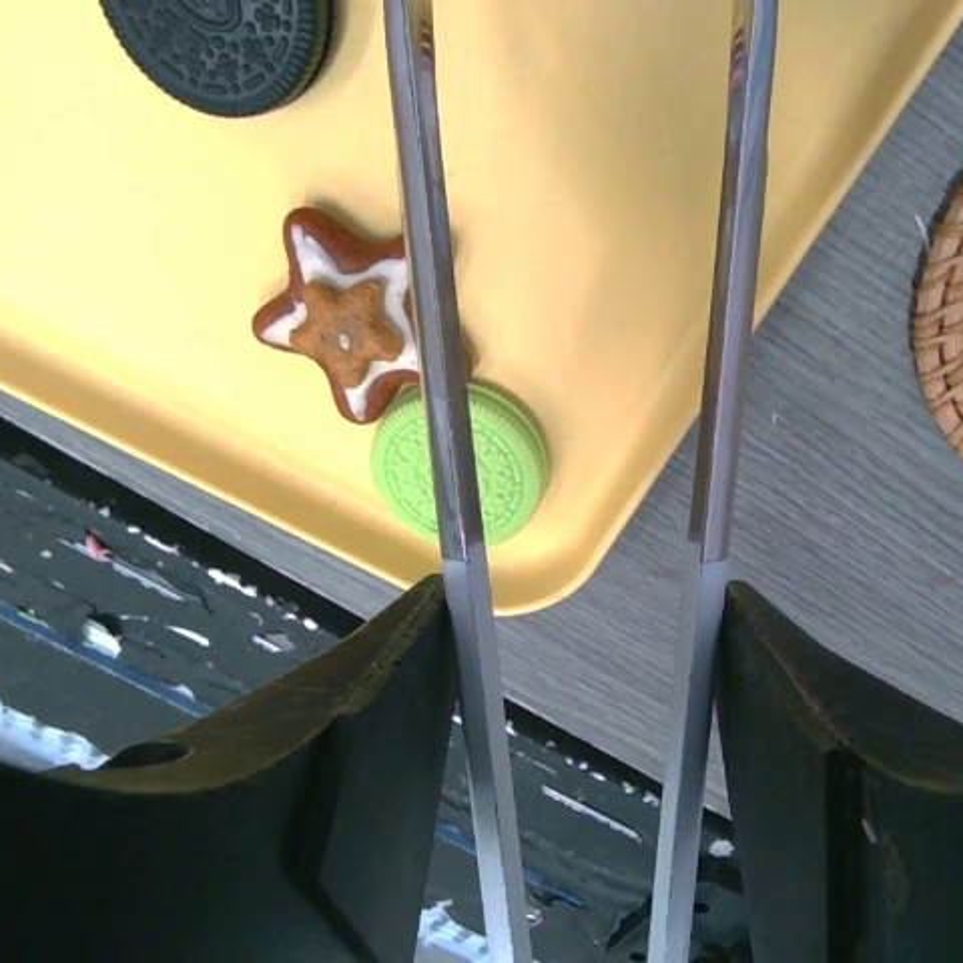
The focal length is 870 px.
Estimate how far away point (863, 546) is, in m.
0.221
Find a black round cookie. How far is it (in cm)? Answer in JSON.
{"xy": [229, 51], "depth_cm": 16.8}
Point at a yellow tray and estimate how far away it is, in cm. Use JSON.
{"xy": [27, 215], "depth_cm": 20.4}
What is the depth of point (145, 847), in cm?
4.8
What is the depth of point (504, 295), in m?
0.198
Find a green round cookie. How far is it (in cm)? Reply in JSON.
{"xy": [512, 462], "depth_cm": 21.1}
